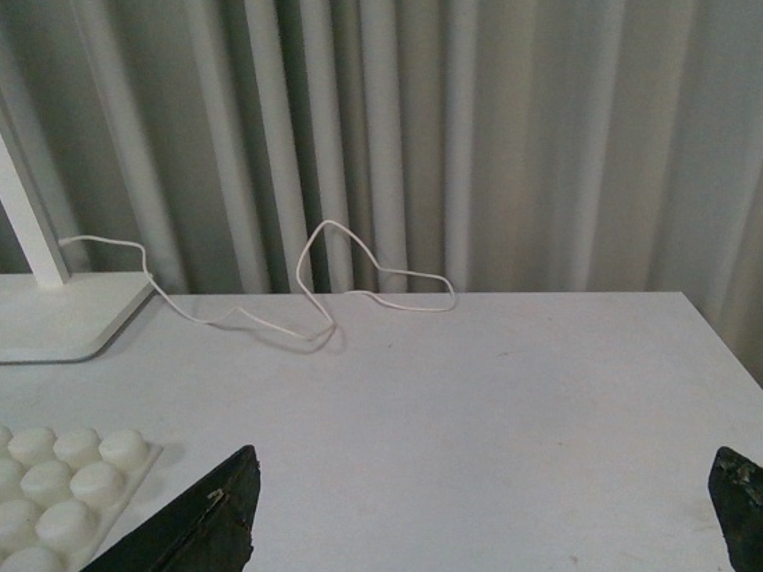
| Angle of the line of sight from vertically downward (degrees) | 65° |
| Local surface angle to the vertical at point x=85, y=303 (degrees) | 88° |
